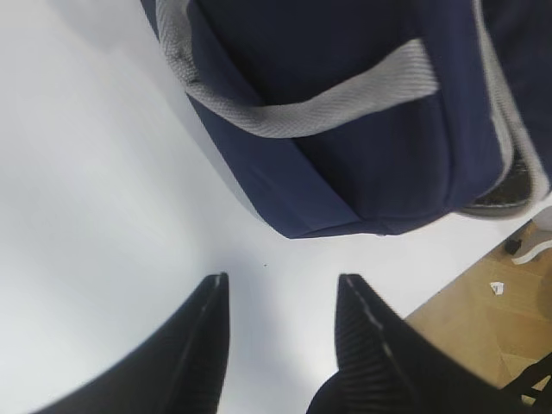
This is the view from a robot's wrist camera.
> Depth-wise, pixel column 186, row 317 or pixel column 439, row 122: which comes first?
From the camera's viewpoint, the closer of pixel column 186, row 317 and pixel column 439, row 122 is pixel column 186, row 317.
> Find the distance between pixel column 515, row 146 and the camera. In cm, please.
By my estimate, pixel column 515, row 146 is 21.5 centimeters from the camera.
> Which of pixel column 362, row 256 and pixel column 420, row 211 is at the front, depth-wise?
Comparing pixel column 362, row 256 and pixel column 420, row 211, the smaller distance from the camera belongs to pixel column 420, row 211.
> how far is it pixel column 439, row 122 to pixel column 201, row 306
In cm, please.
Pixel column 439, row 122 and pixel column 201, row 306 sit about 11.3 centimeters from each other.
